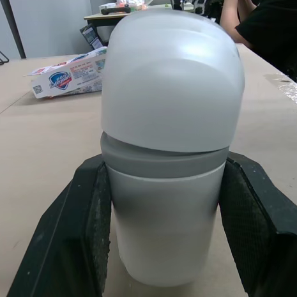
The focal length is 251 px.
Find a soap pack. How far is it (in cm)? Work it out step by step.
Position in the image: (69, 79)
Endpoints: (66, 61), (78, 93)
Apparent size = √((78 - 66)² + (93 - 61)²) = 34 px
Real size ≈ 4.4 cm
Depth = focal length · real size / apparent size = 251 · 4.4 / 34 = 32.5 cm
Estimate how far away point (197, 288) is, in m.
0.105
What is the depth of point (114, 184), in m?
0.079
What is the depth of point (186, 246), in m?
0.087
